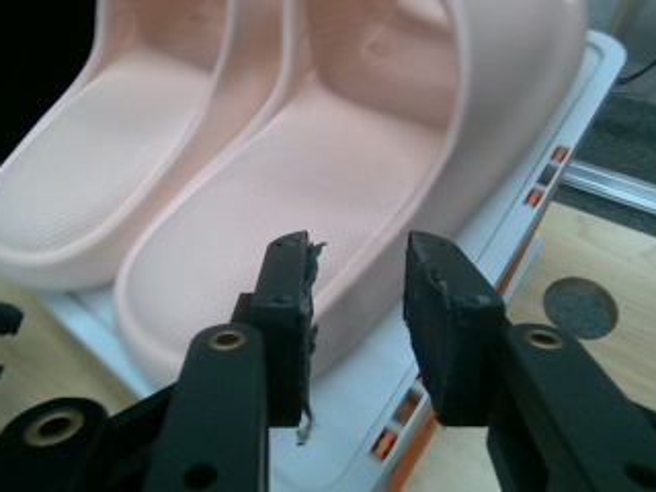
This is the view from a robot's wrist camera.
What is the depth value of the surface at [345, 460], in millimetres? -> Around 134 millimetres.
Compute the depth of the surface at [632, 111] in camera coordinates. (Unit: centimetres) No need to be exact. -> It's about 127 centimetres away.
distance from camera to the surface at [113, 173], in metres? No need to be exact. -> Roughly 0.19 metres.
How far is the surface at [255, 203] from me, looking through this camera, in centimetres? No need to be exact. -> Approximately 17 centimetres.
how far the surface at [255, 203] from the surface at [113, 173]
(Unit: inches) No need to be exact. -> Around 3 inches.
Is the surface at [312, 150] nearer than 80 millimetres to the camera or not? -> no
